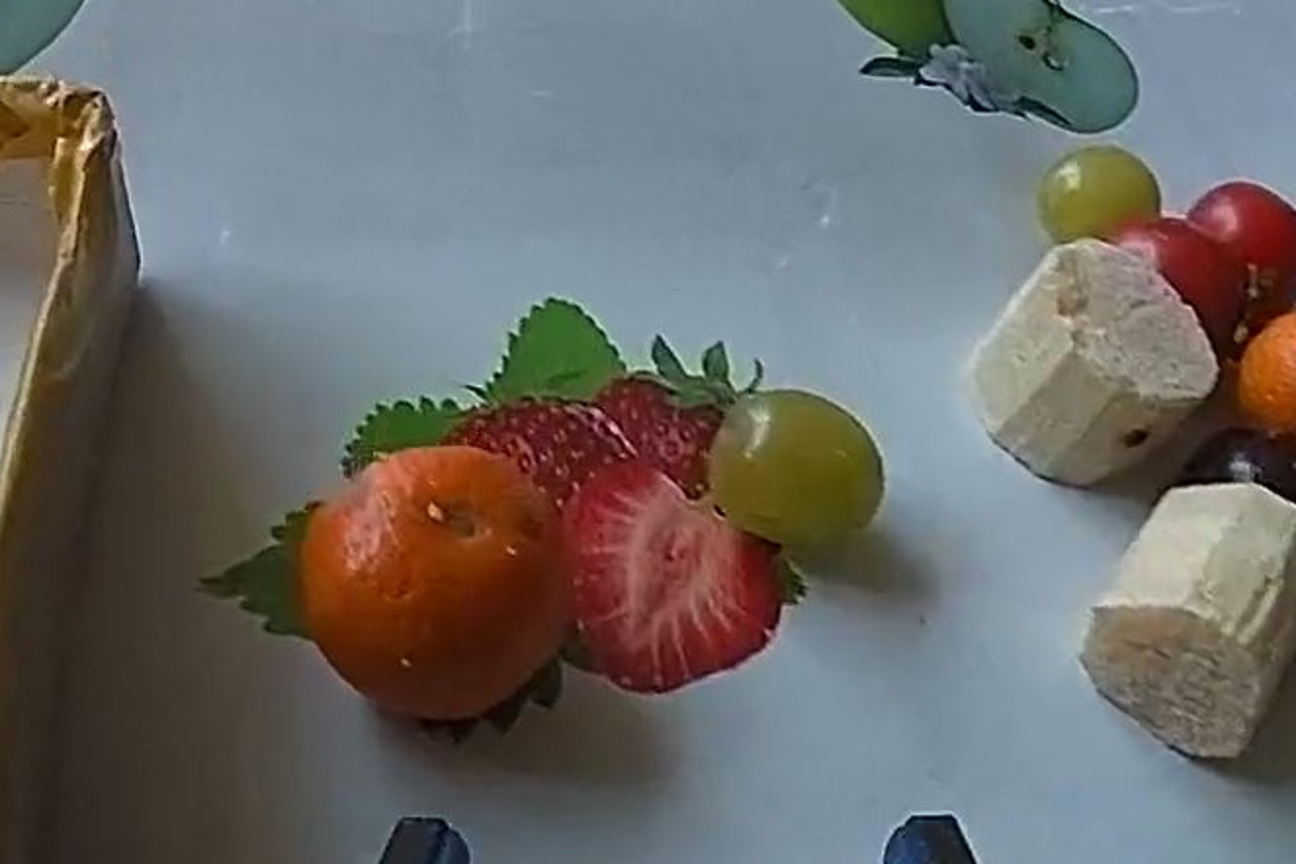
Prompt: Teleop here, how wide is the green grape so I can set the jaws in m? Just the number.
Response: 0.027

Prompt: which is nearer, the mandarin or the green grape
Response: mandarin

